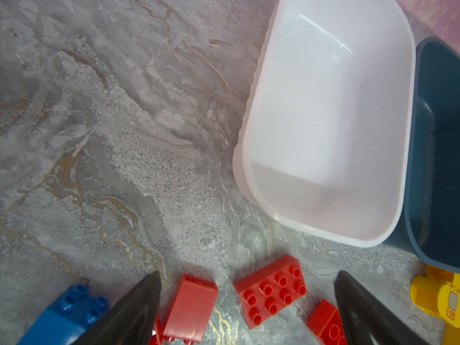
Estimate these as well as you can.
Suppose a toy car drives from the white tub located at (320,156) straight to the photo's right side. Does it have to cross the middle of the photo?
No.
Splitting the image down the middle and listing items per half, on which half's list, right or left, does the blue lego located at (75,310) not appear?
Right.
Which side border of the image, left or right, has less space between it and the white tub located at (320,156)?
Right.
